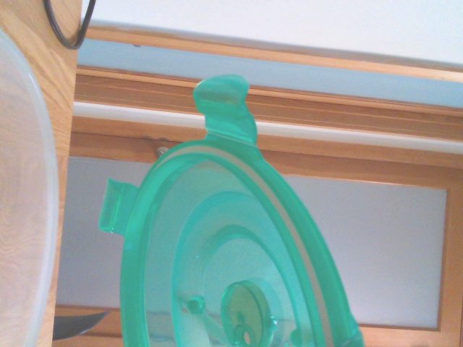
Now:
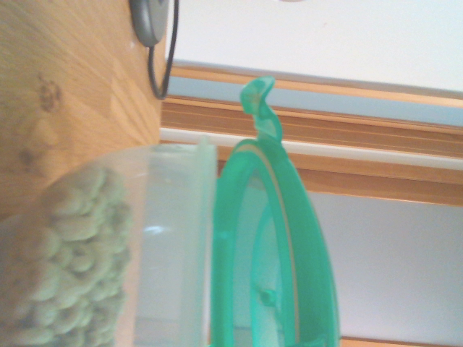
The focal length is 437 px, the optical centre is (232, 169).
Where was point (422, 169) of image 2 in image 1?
[391, 150]
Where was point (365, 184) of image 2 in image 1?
[335, 166]
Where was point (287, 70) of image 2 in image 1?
[239, 36]
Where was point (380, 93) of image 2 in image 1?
[337, 62]
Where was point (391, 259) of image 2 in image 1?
[360, 241]
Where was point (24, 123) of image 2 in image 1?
out of view
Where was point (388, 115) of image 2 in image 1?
[356, 94]
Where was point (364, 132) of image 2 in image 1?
[332, 112]
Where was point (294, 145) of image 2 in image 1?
[261, 125]
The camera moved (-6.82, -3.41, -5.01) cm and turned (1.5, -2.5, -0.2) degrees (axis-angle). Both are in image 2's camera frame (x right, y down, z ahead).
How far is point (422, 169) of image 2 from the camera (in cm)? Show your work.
Same point in image 1: (391, 150)
Lens distortion: small
Corrected for the turn = (391, 150) rotated by (-1.5, 2.5, 0.2) degrees = (413, 162)
Parallax in x = 413 - 422 = -9 px, too small to triangulate
Depth ~ 239.3 cm
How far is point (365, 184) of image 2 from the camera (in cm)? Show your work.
Same point in image 1: (335, 166)
Lens distortion: small
Corrected for the turn = (335, 166) rotated by (-1.5, 2.5, 0.2) degrees = (355, 178)
Parallax in x = 355 - 365 = -10 px
Pixels from centre = 355 - 232 = 123 px
Depth = (focal length * move right - pixels from centre * move ahead) / parallax = (437 * (-6.82) - 123 * (-5.01)) / (-10) = (-2980.34 - (-616.23)) / (-10) = -2364.11 / (-10) = 236.4 cm
